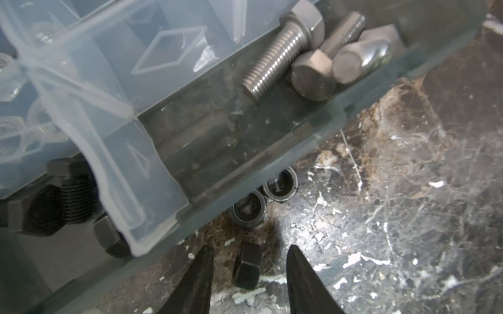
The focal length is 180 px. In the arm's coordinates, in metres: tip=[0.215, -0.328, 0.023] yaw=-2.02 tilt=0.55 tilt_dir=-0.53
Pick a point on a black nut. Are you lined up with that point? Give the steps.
Black nut: pixel (247, 267)
Going straight down, the gripper lands at: (248, 258)
Gap right in the image: about 0.000 m
Gap up in the image: about -0.001 m
Image right, in the arm's axes = (cos(yaw), sin(yaw)) = (cos(-2.02), sin(-2.02)) = (-0.434, -0.901)
Image up, in the arm's axes = (-sin(yaw), cos(yaw)) = (0.901, -0.434)
Move = gap right * image right + gap up * image up = 0.000 * (-0.434, -0.901) + (-0.001) * (0.901, -0.434) = (-0.001, 0.000) m
New position = tip + move = (0.215, -0.328) + (-0.001, 0.000) = (0.214, -0.328) m
Length of the move = sqrt((-0.001)^2 + 0.000^2) = 0.001 m
Lined up (within 0.02 m)? 0.001 < 0.02, so yes
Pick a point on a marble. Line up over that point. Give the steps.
Marble: pixel (395, 217)
Going straight down, the gripper lands at: (248, 258)
Gap right in the image: about 0.095 m
Gap up in the image: about 0.016 m
Image right, in the arm's axes = (cos(yaw), sin(yaw)) = (cos(-2.02), sin(-2.02)) = (-0.434, -0.901)
Image up, in the arm's axes = (-sin(yaw), cos(yaw)) = (0.901, -0.434)
Move = gap right * image right + gap up * image up = 0.095 * (-0.434, -0.901) + 0.016 * (0.901, -0.434) = (-0.027, -0.093) m
New position = tip + move = (0.215, -0.328) + (-0.027, -0.093) = (0.188, -0.421) m
Length of the move = sqrt((-0.027)^2 + (-0.093)^2) = 0.097 m
Lined up already (within 0.02 m)? 0.097 >= 0.02, so no
